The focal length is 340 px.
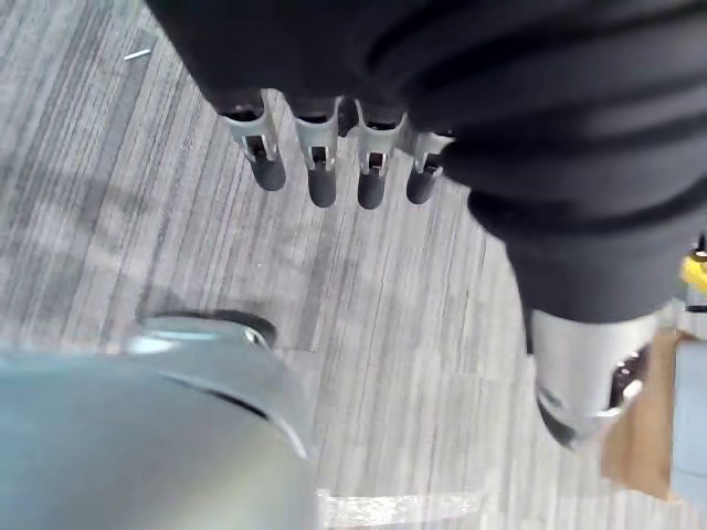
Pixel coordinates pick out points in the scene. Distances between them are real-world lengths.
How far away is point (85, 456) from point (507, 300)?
94.1cm

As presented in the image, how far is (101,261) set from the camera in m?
0.480

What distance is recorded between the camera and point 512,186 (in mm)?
61

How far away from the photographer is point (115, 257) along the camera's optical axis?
487mm

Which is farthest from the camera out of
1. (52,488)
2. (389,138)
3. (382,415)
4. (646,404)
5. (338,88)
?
(646,404)

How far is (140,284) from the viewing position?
503mm

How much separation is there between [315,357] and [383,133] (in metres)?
0.539

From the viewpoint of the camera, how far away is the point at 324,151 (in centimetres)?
16.1

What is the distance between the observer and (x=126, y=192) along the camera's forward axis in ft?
1.610

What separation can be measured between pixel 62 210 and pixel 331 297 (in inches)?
16.19

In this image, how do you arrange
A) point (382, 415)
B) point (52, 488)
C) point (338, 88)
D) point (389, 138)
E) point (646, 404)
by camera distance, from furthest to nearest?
1. point (646, 404)
2. point (382, 415)
3. point (389, 138)
4. point (52, 488)
5. point (338, 88)

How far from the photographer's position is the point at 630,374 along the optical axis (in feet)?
0.256

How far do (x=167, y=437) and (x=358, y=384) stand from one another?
0.554m

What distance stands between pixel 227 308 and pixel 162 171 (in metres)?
0.224

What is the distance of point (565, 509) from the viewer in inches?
44.92

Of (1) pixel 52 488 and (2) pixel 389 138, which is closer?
(1) pixel 52 488

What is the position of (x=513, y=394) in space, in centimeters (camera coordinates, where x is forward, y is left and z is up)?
(95.7, -42.4, -30.5)

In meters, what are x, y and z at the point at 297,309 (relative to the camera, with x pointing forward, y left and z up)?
(0.618, 0.113, -0.045)

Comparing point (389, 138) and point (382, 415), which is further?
point (382, 415)

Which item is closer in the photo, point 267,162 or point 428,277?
point 267,162

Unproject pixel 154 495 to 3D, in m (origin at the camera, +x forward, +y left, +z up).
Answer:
(0.128, 0.076, -0.078)

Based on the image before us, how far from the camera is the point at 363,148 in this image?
0.523 ft

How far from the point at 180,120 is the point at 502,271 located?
78.0 cm
